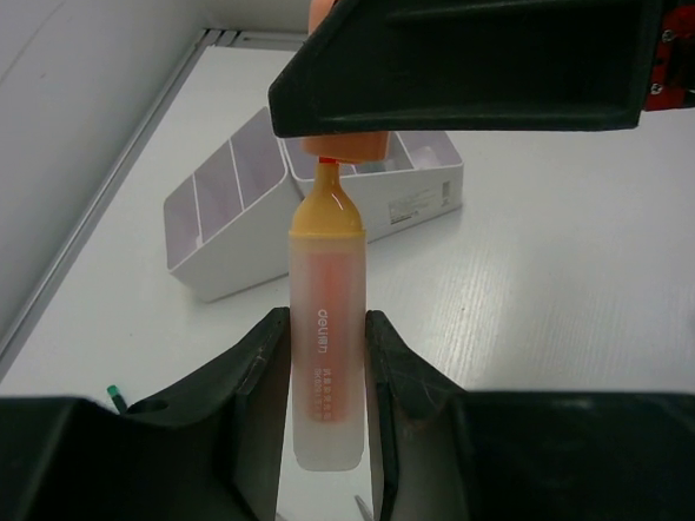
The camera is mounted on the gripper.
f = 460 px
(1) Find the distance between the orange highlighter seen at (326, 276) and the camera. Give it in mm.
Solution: 138 millimeters
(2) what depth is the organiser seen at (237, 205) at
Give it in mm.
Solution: 402 millimeters
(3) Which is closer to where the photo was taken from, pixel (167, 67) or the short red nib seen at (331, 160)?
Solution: The short red nib seen at (331, 160)
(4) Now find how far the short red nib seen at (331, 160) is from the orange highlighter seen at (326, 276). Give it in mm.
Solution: 34 millimeters
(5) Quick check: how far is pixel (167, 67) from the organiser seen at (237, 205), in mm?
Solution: 429 millimeters
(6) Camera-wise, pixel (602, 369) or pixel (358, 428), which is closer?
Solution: Pixel (358, 428)
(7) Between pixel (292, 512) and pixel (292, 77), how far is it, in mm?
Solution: 372 millimeters
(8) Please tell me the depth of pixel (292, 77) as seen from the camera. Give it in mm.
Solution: 106 millimeters
